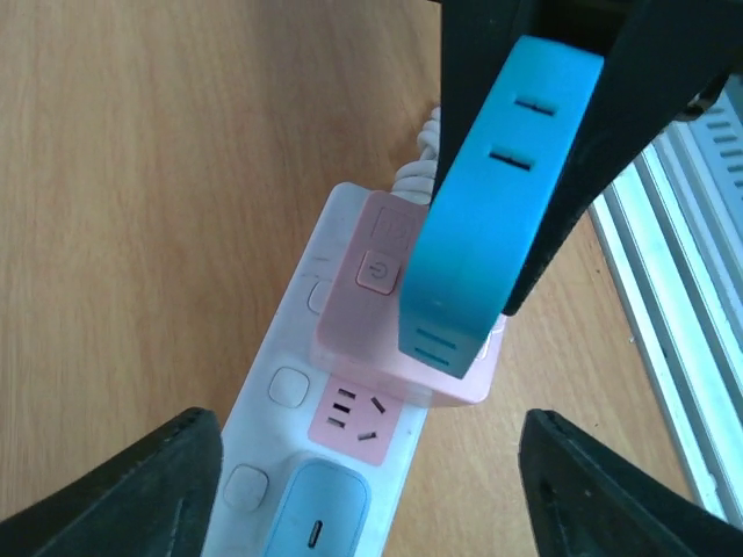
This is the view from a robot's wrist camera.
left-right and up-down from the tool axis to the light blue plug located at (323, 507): 0.7 inches to the left, 3.0 inches down
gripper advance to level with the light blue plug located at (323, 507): 1.5 inches
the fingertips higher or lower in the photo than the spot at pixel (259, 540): higher
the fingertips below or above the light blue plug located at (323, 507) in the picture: above
